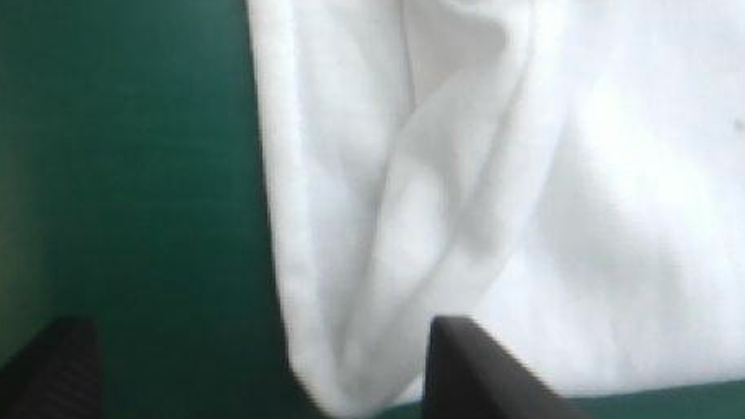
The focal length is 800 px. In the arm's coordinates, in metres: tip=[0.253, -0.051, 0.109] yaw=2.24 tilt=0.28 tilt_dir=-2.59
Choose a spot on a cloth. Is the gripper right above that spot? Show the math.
Cloth: pixel (519, 13)
Going straight down, the gripper lands at: (264, 324)
Gap right in the picture ≈ 0.046 m
Gap up in the picture ≈ 0.054 m
Picture right, in the arm's axes = (cos(yaw), sin(yaw)) = (cos(2.24), sin(2.24)) = (-0.620, 0.784)
Picture up, in the arm's axes = (-sin(yaw), cos(yaw)) = (-0.784, -0.620)
Move = gap right × picture right + gap up × picture up = 0.046 × (-0.620, 0.784) + 0.054 × (-0.784, -0.620) = (-0.071, 0.003) m
New position = tip + move = (0.253, -0.051) + (-0.071, 0.003) = (0.182, -0.048) m
Length of the move = √((-0.071)² + 0.003²) = 0.071 m
Lined up (within 0.02 m)? 0.071 ≥ 0.02, so no
